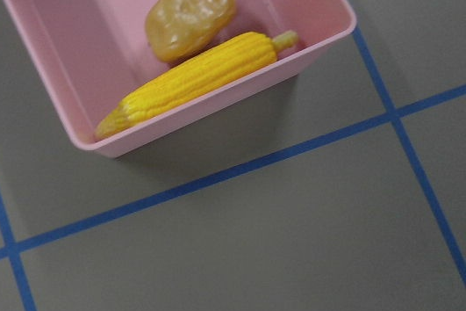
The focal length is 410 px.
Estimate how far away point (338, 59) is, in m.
0.425
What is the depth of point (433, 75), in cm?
42.7
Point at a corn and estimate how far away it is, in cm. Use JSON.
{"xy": [248, 52], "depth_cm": 37.0}
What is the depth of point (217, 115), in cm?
41.0
